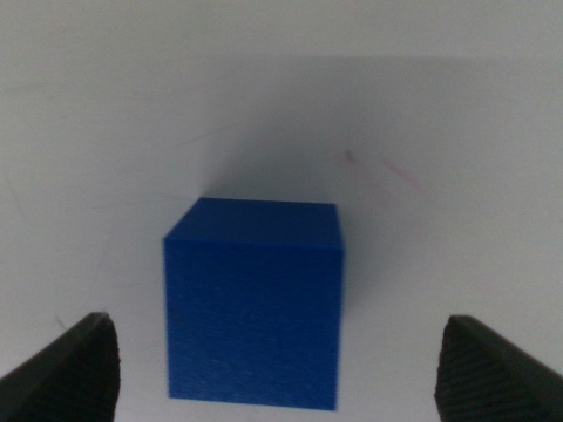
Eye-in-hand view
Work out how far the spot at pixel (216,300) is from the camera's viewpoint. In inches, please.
5.7 inches
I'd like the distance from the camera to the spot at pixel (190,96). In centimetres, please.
18.2 centimetres
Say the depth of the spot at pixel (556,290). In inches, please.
7.6 inches
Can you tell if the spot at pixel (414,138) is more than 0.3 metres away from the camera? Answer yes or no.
no
